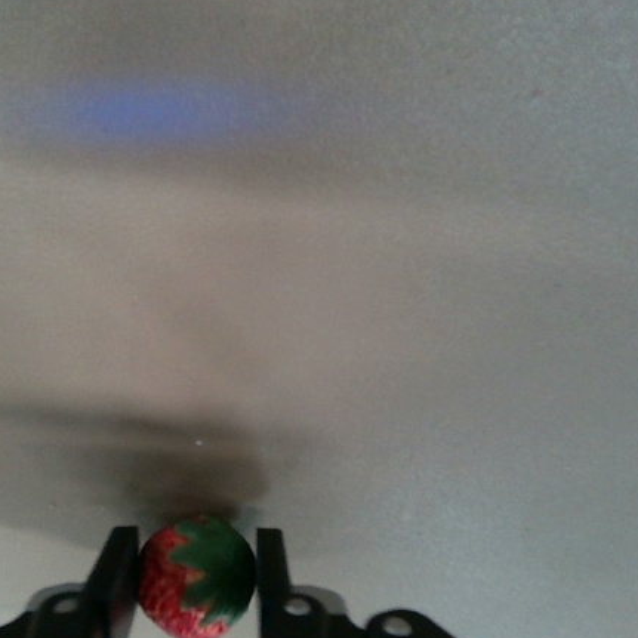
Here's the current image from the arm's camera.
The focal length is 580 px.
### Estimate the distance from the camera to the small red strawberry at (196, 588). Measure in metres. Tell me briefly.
0.134m from the camera.

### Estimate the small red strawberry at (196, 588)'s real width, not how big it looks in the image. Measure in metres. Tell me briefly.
The small red strawberry at (196, 588): about 0.029m.

